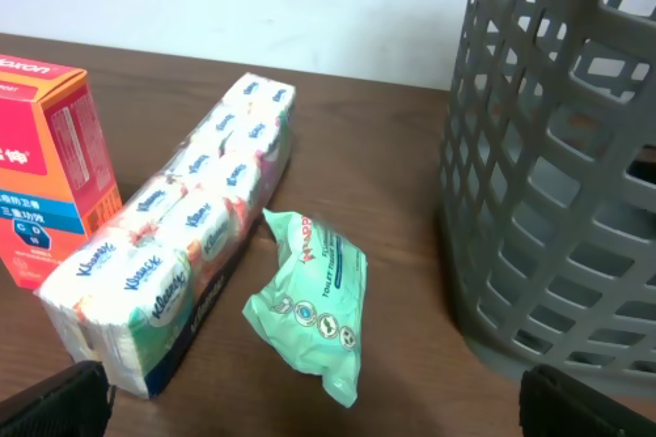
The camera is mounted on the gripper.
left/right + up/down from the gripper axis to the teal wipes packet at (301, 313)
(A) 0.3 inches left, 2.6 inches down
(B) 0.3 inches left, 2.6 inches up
A
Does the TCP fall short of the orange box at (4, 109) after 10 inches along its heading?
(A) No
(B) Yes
A
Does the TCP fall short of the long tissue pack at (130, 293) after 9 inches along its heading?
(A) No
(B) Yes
A
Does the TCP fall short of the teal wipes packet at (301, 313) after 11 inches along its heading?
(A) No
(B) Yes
A
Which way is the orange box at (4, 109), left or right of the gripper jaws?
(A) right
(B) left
B
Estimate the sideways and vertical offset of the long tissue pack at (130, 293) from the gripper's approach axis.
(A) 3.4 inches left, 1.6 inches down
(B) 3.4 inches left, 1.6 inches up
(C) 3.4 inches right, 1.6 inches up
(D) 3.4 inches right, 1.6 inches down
A
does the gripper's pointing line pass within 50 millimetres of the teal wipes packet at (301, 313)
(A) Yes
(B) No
B
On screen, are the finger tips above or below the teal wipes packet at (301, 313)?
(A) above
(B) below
B
